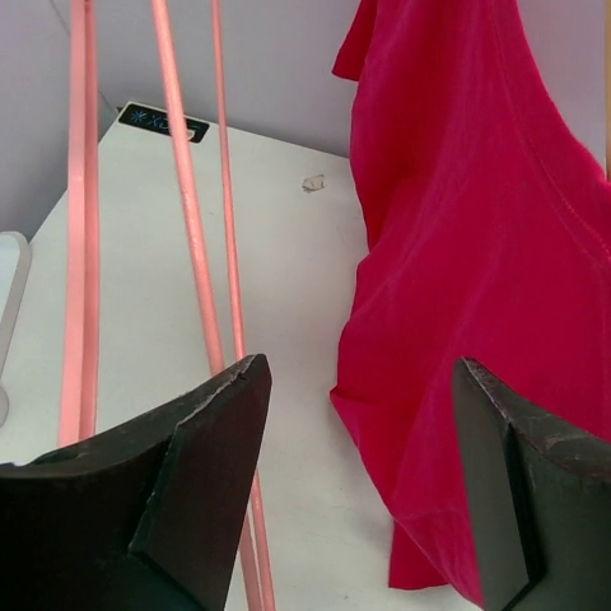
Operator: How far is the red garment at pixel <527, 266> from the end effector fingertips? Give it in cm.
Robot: 9
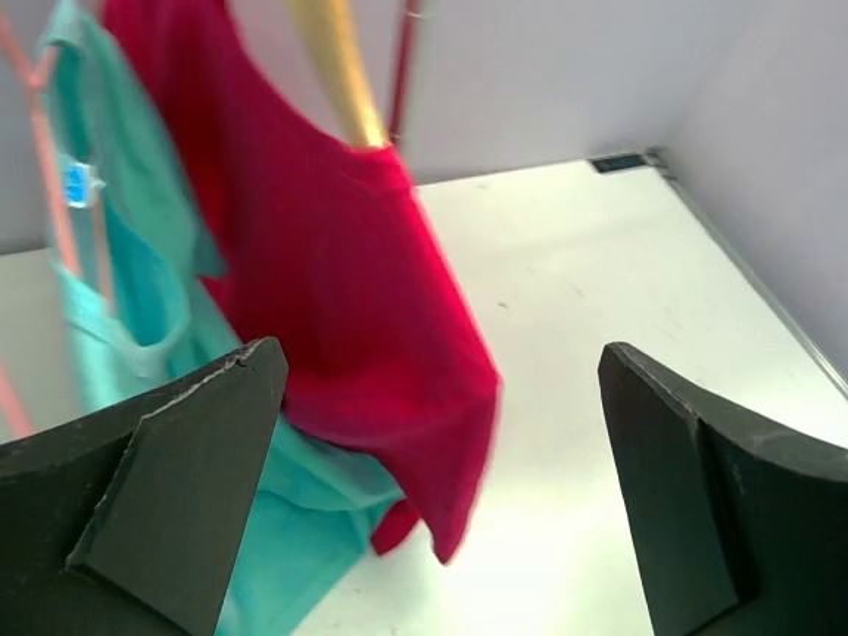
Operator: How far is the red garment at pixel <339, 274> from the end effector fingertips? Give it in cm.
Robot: 24
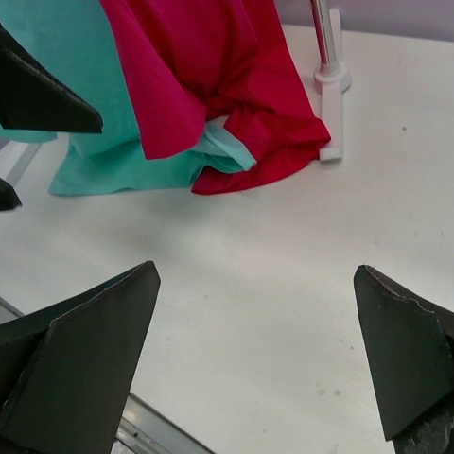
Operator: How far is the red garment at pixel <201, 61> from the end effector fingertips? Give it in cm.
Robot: 44
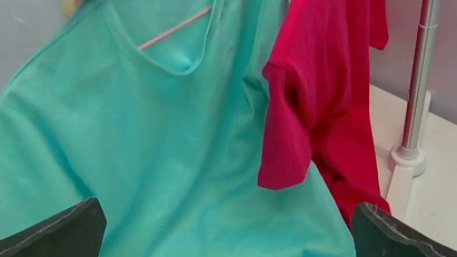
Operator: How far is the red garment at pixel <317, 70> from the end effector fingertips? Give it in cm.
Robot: 42
